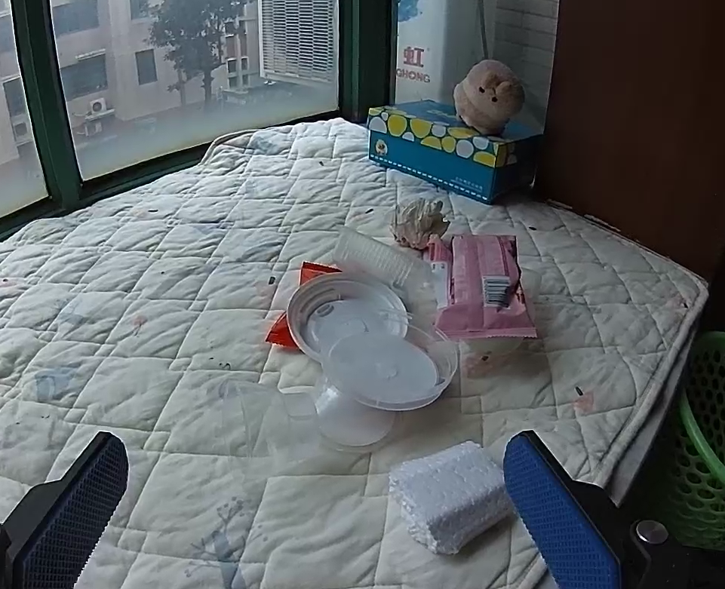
(1) Of pixel (419, 410) and pixel (583, 53), which has the smaller depth?
Solution: Pixel (419, 410).
(2) Determine whether pixel (87, 332) or pixel (588, 251) is closer to the camera.
Solution: Pixel (87, 332).
(3) Assess if pixel (685, 435) is at a larger distance from the camera than pixel (263, 102). Answer yes or no.
Solution: No.
